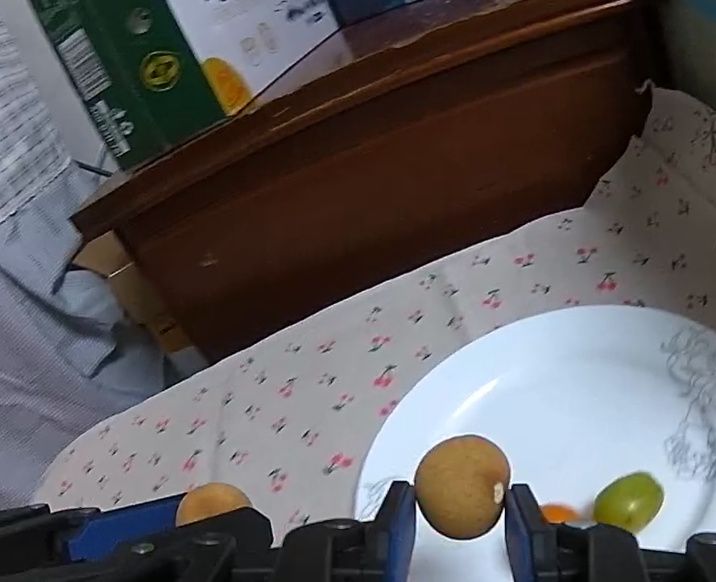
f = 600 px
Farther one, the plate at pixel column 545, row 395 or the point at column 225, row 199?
point at column 225, row 199
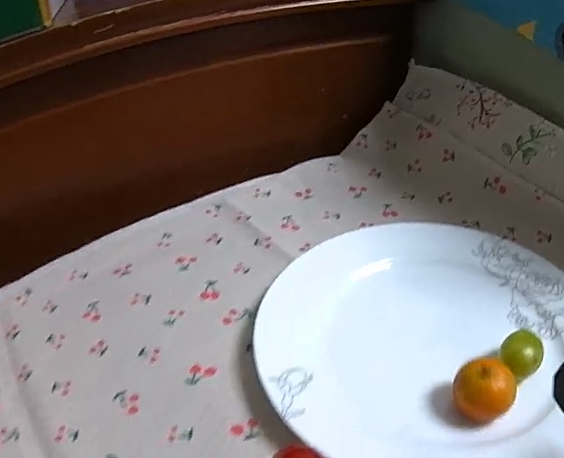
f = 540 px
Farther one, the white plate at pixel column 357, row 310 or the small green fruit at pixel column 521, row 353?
white plate
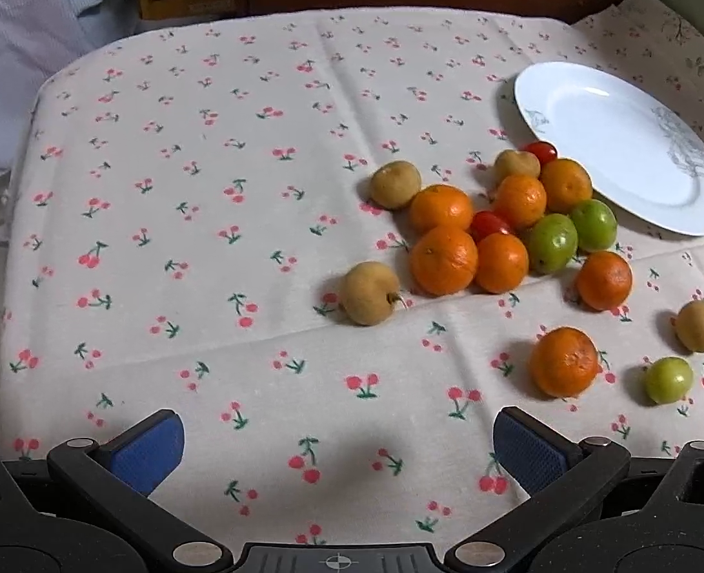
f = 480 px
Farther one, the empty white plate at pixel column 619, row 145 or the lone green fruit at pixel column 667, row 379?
empty white plate
